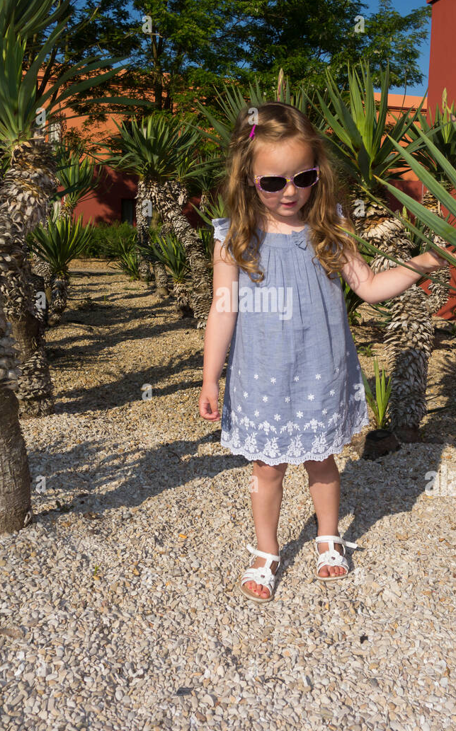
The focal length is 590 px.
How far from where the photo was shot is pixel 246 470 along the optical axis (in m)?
2.99

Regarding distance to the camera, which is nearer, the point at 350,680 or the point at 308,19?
the point at 350,680

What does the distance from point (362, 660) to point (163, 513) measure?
107 cm

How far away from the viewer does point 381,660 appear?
1.72m

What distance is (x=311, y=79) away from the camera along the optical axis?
13216 mm

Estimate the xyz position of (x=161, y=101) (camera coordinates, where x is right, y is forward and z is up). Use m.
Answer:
(-1.82, 15.72, 7.20)

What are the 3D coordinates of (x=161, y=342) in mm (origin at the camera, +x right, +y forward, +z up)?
(-675, 5981, 243)

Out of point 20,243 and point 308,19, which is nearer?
point 20,243

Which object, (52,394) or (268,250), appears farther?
(52,394)

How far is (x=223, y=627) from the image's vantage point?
1887 mm

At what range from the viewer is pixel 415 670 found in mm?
1669

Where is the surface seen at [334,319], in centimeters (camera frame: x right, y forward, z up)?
(34, 188, 15)

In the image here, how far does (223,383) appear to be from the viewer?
4.44m

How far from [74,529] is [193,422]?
147 cm

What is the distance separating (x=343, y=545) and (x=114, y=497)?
1068mm

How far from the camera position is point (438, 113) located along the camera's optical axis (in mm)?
3569

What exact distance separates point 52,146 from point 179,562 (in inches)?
80.6

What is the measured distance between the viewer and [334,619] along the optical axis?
75.1 inches

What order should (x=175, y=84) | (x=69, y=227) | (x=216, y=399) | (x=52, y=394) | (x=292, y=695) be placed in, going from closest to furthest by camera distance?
1. (x=292, y=695)
2. (x=216, y=399)
3. (x=52, y=394)
4. (x=69, y=227)
5. (x=175, y=84)

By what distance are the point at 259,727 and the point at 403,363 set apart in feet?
7.14

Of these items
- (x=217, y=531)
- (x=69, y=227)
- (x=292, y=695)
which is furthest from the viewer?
(x=69, y=227)

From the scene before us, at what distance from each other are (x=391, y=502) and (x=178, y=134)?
501 cm

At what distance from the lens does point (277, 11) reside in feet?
51.5
